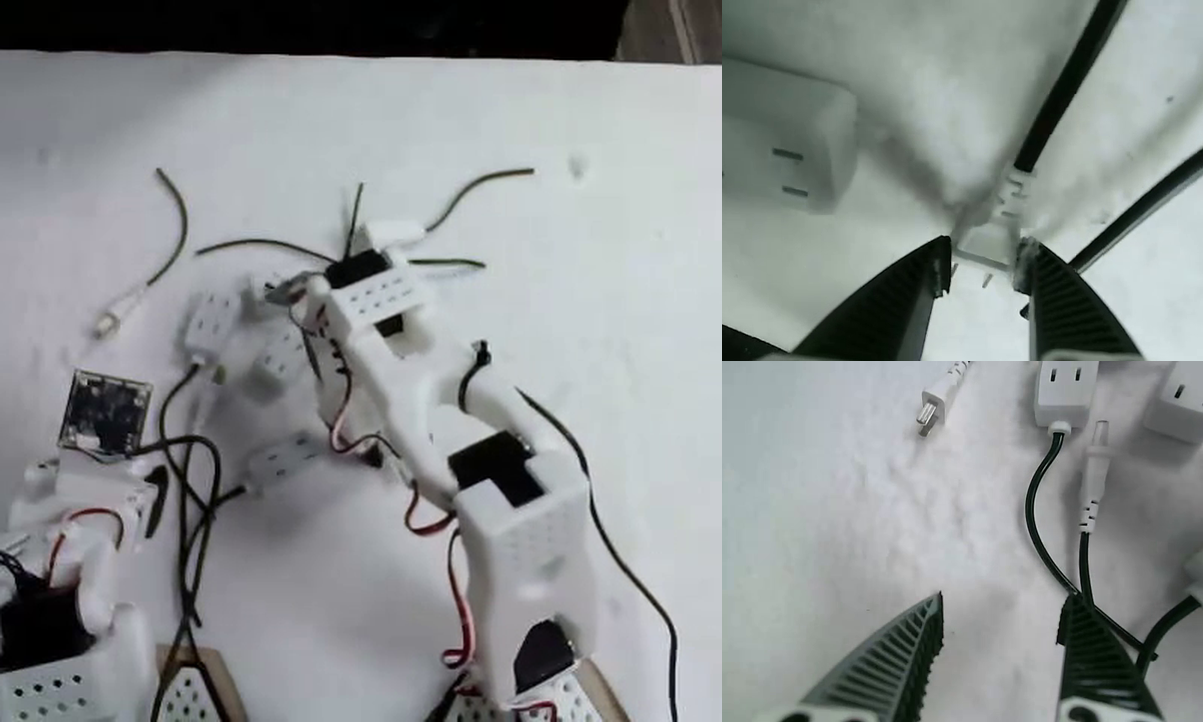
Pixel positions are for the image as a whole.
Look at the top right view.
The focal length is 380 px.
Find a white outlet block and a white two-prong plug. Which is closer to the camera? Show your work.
White outlet block: pixel (768, 142), depth ≈ 9.1 cm
White two-prong plug: pixel (992, 236), depth ≈ 12.2 cm
Compare the depths: 9.1 < 12.2
Closer: white outlet block
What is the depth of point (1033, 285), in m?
0.109
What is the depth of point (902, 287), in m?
0.106
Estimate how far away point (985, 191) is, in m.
0.119
